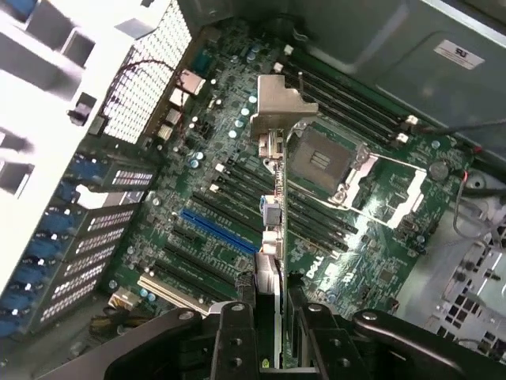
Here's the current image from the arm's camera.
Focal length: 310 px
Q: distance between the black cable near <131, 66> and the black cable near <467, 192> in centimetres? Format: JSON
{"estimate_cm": 35.2}
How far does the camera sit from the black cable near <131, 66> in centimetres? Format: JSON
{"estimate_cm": 21.1}
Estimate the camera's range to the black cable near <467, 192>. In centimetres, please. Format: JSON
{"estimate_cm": 33.7}
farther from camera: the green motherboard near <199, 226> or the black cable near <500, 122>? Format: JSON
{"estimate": "green motherboard"}
